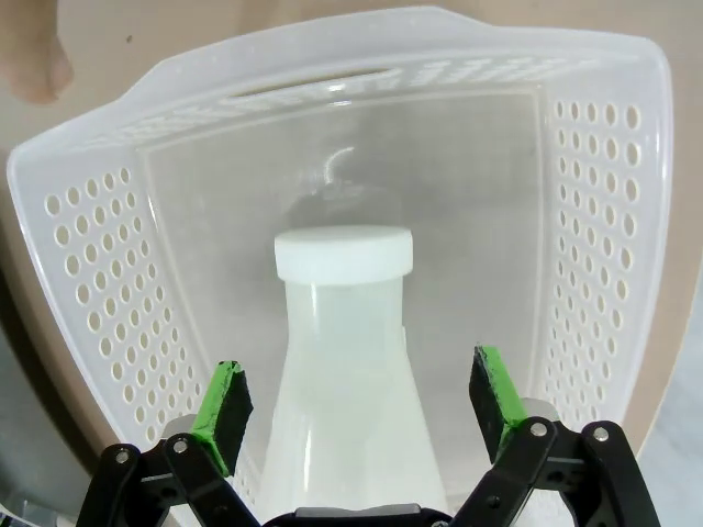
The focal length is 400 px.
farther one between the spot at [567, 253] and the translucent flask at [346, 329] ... The spot at [567, 253]
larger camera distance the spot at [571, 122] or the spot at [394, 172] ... The spot at [394, 172]
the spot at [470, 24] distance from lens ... 8 cm
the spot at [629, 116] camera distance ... 10 cm
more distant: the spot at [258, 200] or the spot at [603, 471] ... The spot at [258, 200]
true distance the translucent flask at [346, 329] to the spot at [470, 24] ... 10 cm
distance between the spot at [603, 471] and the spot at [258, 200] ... 16 cm
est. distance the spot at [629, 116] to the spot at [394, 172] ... 10 cm
